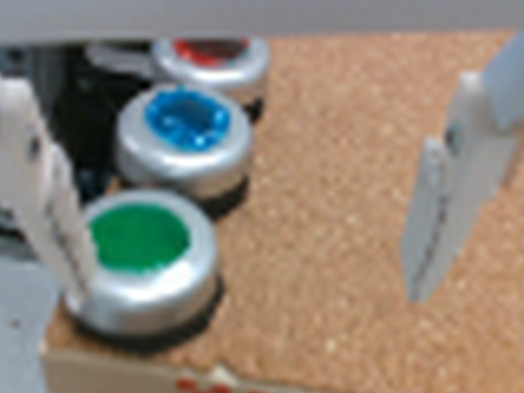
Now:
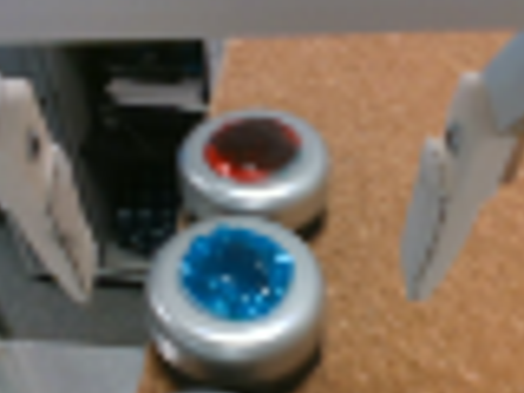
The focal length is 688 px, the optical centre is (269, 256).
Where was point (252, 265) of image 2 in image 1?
[198, 115]
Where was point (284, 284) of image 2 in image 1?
[222, 129]
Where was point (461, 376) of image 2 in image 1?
[348, 220]
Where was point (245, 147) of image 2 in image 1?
[203, 40]
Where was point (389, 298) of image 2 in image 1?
[304, 167]
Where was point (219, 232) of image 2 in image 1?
[176, 91]
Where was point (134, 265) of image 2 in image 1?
hidden
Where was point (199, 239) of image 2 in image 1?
[160, 94]
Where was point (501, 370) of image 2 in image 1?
[378, 219]
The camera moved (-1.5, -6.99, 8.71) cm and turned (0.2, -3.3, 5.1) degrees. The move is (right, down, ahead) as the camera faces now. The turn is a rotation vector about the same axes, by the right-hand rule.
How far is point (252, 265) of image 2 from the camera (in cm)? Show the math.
In image 1: (198, 115)
Lens distortion: small
Without the rotation = (198, 115) rotated by (-0.2, 3.3, -5.1) degrees = (226, 123)
Shift in y = 123 - 265 = -142 px
Pixels from centre = 123 - 256 = -133 px
Depth = (focal length × move down - pixels from centre × move ahead) / shift = (688 × (-6.99) - (-133) × 8.71) / (-142) = (-4809.12 - (-1158.43)) / (-142) = -3650.69 / (-142) = 25.7 cm
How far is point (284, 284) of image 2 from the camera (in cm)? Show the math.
In image 1: (222, 129)
Lens distortion: small
Without the rotation = (222, 129) rotated by (-0.2, 3.3, -5.1) degrees = (251, 135)
Shift in y = 135 - 284 = -149 px
Pixels from centre = 135 - 256 = -121 px
Depth = (focal length × move down - pixels from centre × move ahead) / shift = (688 × (-6.99) - (-121) × 8.71) / (-149) = (-4809.12 - (-1053.91)) / (-149) = -3755.21 / (-149) = 25.2 cm
